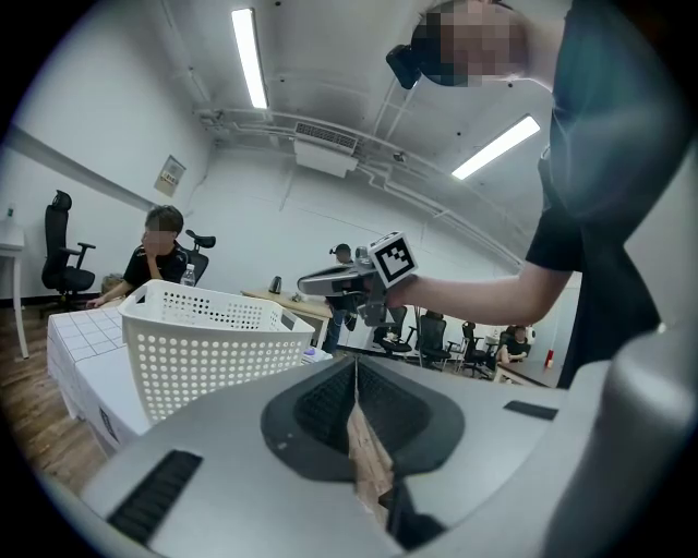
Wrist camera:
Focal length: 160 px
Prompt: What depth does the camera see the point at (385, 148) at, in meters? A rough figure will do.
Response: approx. 2.29 meters

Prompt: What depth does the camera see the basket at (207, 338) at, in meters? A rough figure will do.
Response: approx. 0.19 meters

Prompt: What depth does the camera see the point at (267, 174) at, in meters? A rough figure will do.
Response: approx. 2.61 meters

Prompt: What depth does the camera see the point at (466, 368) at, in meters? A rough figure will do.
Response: approx. 2.74 meters

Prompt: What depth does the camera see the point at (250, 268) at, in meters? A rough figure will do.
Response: approx. 2.59 meters

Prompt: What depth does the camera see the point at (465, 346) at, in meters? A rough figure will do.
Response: approx. 2.74 meters

